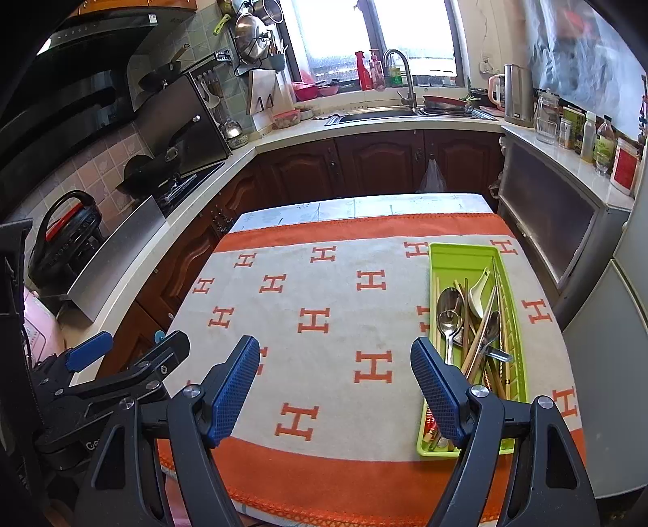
**Question:** Looking at this photo, what's the depth of pixel (127, 226) (mm)?
**Answer:** 433

**Question:** Depth estimate for pixel (407, 254), please. Measure in mm.
**Answer:** 426

**Question:** In terms of distance to the camera, which is greater: pixel (362, 106) or pixel (417, 471)?
**Answer:** pixel (362, 106)

**Question:** how far pixel (417, 471) from pixel (490, 187)
Measure in mm.
**Answer:** 1159

**Question:** I want to know how far pixel (218, 380) is from the camera. Measure in mm.
**Answer:** 82

**Question:** What distance is pixel (490, 187) from the camera at (mm)?
**Answer:** 934

